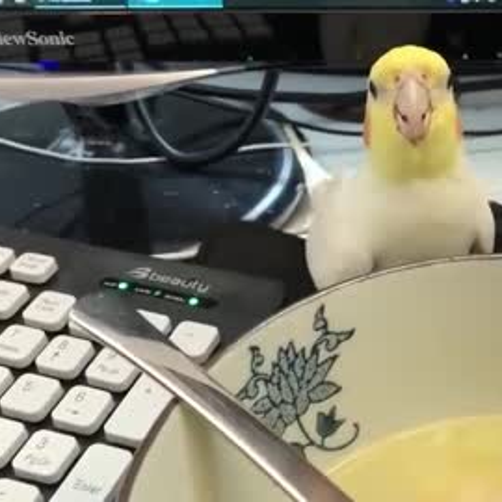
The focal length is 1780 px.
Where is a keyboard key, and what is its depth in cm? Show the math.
Location: (138, 413)
Endpoints: (114, 441), (160, 385)
Size in pixels = sqrt((160 - 114)**2 + (441 - 385)**2) = 72 px
Actual size ~ 3.1 cm
Distance = focal length * actual size / size in pixels = 1780 * 3.1 / 72 = 76.6 cm
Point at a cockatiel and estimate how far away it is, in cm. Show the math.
Location: (402, 179)
Endpoints: (370, 272), (439, 56)
Size in pixels = sqrt((439 - 370)**2 + (272 - 56)**2) = 227 px
Actual size ~ 10.0 cm
Distance = focal length * actual size / size in pixels = 1780 * 10.0 / 227 = 78.4 cm
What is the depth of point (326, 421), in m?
0.754
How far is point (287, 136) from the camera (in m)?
1.032
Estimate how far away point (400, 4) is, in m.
0.886
